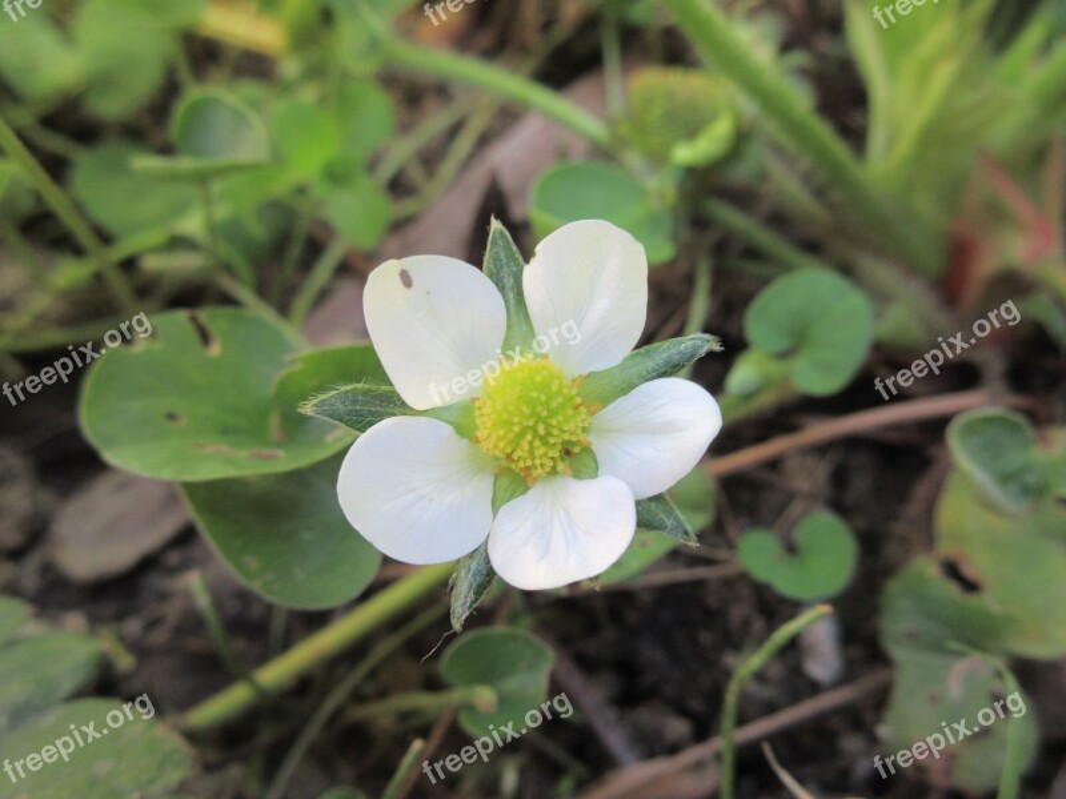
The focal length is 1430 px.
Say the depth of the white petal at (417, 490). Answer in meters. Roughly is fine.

The depth is 0.09 meters.

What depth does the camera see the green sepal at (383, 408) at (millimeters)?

Around 91 millimeters.

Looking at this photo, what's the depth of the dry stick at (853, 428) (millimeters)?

Somewhere near 120 millimeters.

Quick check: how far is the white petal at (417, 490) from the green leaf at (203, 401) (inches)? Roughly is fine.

About 1 inch apart.

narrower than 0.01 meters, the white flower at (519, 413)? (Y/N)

N

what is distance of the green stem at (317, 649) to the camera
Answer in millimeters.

The camera is 113 millimeters from the green stem at (317, 649).

